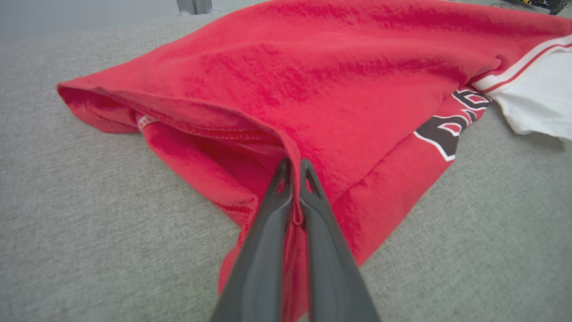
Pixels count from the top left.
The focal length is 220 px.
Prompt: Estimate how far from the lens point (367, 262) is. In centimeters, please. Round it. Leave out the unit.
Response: 11

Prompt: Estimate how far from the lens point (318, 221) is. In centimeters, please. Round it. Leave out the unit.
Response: 7

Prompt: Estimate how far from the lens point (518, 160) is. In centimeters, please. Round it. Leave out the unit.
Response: 17

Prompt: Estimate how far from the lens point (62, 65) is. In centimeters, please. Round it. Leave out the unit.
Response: 17

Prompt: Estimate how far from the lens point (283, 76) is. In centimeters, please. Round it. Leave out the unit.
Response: 14

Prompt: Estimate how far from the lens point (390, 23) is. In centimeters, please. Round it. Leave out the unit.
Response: 19

